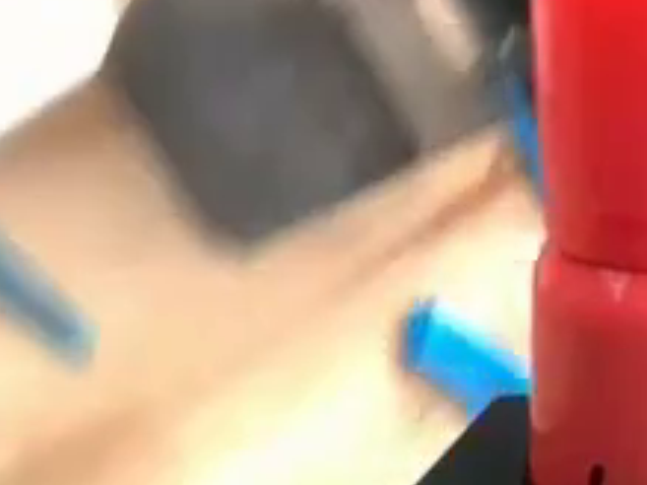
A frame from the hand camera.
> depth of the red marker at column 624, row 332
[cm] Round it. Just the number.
7
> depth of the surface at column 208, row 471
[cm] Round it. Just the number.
44
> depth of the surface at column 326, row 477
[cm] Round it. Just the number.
47
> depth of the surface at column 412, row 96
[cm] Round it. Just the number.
61
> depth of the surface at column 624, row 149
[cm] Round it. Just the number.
6
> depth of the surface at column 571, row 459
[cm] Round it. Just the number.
7
